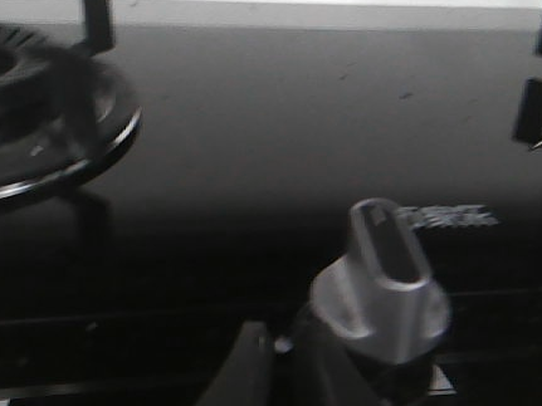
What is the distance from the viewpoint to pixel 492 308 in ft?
0.704

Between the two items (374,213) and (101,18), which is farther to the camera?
(101,18)

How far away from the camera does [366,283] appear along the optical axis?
17.4cm

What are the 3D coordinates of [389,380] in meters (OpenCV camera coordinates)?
(0.035, 0.052, 0.184)

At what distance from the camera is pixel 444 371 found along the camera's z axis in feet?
0.619

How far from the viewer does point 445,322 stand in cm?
18.4

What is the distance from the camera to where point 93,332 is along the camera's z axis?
0.197 meters

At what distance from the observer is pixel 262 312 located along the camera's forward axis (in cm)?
20.7

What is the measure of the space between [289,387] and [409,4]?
508 mm

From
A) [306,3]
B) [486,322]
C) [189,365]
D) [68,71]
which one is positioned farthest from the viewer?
[306,3]

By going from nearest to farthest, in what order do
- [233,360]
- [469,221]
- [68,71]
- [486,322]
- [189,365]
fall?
[233,360] < [189,365] < [486,322] < [68,71] < [469,221]

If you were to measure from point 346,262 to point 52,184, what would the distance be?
14.0cm

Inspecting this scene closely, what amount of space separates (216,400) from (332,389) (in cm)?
1.6

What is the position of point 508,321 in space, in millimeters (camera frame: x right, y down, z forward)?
(80, 40, 209)

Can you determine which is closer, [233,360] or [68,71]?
[233,360]

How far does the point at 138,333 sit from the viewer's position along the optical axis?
198 mm

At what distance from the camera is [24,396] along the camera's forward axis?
0.578 feet

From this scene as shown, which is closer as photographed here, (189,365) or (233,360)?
(233,360)

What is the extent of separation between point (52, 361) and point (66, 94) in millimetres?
110

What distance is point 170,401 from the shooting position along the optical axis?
0.176 metres

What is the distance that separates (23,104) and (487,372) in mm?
223

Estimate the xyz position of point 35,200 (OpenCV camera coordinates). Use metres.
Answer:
(-0.096, -0.001, 0.259)

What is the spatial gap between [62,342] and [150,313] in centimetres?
2.8
